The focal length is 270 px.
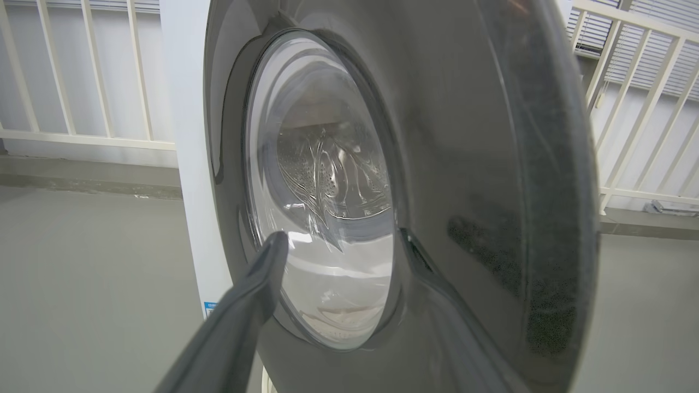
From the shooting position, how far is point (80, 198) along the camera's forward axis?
109.8 cm

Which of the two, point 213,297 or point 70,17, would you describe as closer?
point 213,297

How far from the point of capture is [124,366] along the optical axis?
0.515 metres

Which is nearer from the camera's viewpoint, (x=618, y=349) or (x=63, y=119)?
(x=618, y=349)

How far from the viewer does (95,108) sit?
1.122 metres

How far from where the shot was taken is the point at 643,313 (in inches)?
32.53

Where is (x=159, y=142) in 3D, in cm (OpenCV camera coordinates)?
(-86.7, -22.6, 121.4)

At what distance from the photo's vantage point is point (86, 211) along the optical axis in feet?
3.306

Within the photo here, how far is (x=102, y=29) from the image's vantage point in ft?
3.295

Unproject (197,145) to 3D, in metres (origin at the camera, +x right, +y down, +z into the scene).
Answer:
(-0.232, -0.072, 0.412)

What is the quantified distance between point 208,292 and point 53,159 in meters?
1.446

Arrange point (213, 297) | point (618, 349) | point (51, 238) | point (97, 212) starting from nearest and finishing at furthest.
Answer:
point (213, 297) → point (618, 349) → point (51, 238) → point (97, 212)

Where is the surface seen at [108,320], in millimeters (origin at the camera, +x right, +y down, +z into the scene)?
(-559, 298, 605)

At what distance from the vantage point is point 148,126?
1.178 metres

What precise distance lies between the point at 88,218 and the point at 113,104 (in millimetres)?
508

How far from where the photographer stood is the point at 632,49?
1063 millimetres

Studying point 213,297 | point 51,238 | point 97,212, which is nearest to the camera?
point 213,297

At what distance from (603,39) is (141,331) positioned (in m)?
1.797

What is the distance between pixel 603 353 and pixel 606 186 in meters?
1.046

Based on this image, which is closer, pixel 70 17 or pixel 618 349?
pixel 618 349

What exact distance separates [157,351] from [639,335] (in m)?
1.264

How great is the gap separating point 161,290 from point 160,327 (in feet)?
0.432

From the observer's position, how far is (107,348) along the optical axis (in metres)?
0.543
